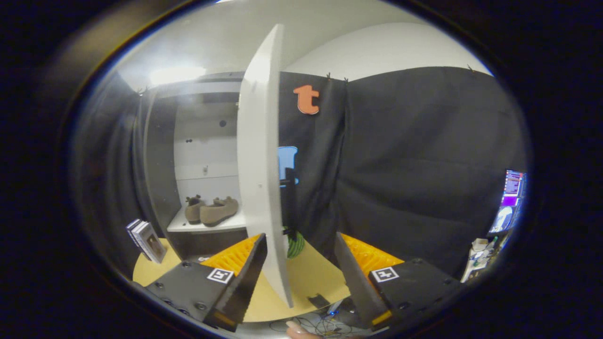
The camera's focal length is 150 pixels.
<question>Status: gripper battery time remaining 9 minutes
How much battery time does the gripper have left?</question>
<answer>The gripper has 9 minutes of battery time left.</answer>
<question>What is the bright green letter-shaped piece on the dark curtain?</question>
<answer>It's orange, not green, and shaped like a "t".</answer>
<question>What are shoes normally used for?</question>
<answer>They are worn on the feet to protect them while walking.</answer>
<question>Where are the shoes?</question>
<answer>The shoes are on a white shelf inside the open cabinet.</answer>
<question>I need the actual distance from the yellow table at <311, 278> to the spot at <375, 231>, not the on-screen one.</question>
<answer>55.1 centimetres</answer>
